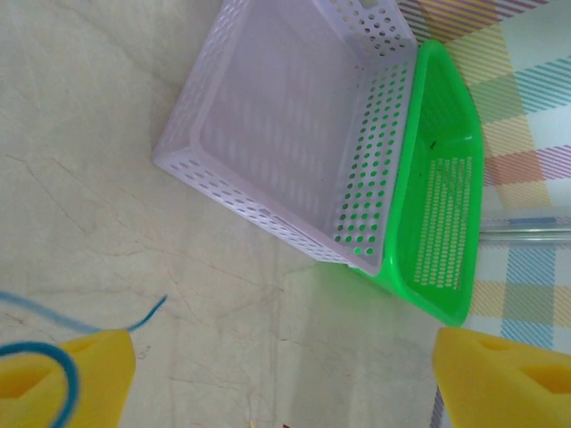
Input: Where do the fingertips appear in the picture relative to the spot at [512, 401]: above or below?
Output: above
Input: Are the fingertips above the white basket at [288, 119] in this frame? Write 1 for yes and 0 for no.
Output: 0
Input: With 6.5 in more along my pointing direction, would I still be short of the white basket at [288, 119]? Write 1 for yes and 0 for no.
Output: 1
